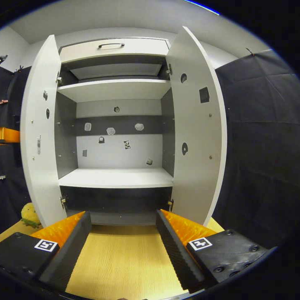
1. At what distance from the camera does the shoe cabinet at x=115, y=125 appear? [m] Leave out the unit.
0.702
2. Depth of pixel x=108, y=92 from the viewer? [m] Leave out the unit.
0.555
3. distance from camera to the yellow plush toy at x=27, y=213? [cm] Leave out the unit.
40.9
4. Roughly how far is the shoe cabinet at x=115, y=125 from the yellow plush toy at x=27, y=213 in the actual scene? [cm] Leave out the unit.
76.8
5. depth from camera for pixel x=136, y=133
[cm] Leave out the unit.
72.5
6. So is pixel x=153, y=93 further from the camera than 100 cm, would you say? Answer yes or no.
no
